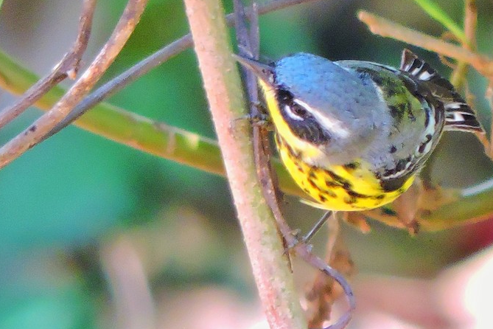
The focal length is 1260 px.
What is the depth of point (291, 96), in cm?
41.7
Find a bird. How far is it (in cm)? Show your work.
Location: (357, 123)
Endpoints: (267, 116), (479, 130)
Apparent span = sqrt((479 - 267)^2 + (130 - 116)^2) = 212 px
Actual span ≈ 7.4 cm
Depth = focal length * actual span / apparent span = 1260 * 7.4 / 212 = 44.0 cm
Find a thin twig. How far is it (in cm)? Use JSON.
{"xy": [230, 18], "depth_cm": 35.5}
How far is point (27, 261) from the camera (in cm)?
58.5
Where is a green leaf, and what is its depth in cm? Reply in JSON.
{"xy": [427, 8], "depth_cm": 39.6}
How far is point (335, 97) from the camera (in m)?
0.43
